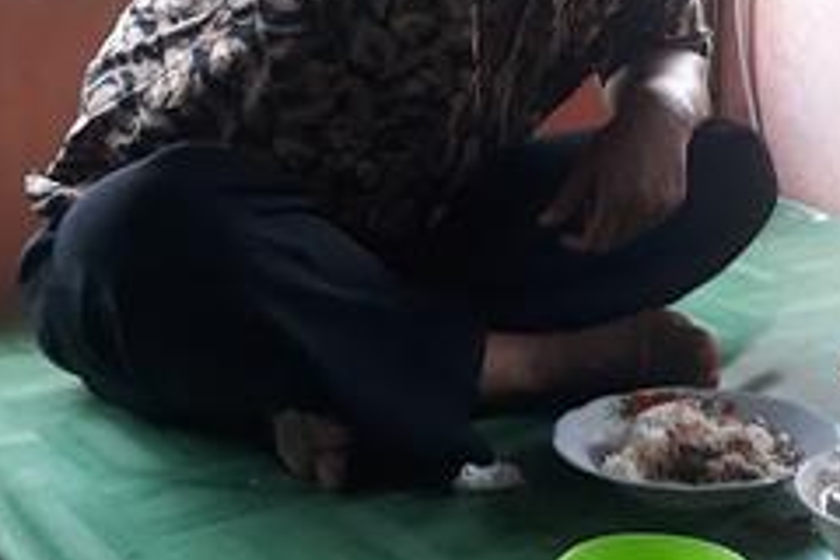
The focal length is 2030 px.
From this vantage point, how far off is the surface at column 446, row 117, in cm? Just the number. 170
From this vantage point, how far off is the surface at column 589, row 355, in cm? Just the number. 176
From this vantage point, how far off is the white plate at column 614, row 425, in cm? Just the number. 158
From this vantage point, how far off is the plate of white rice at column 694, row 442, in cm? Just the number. 148
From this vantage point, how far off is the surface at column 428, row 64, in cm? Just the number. 166
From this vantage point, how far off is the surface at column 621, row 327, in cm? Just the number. 178
